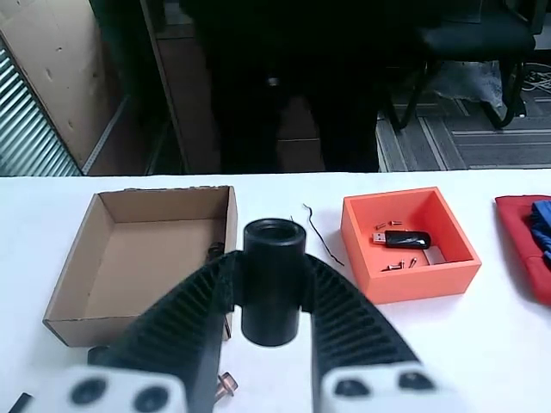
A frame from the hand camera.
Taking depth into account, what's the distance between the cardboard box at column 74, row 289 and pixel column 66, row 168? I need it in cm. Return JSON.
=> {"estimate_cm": 88}
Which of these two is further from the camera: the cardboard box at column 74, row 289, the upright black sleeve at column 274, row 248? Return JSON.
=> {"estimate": "cardboard box"}
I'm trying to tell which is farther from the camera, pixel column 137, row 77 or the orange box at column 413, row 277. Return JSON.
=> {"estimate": "pixel column 137, row 77"}
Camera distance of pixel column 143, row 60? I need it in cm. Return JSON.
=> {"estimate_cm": 163}
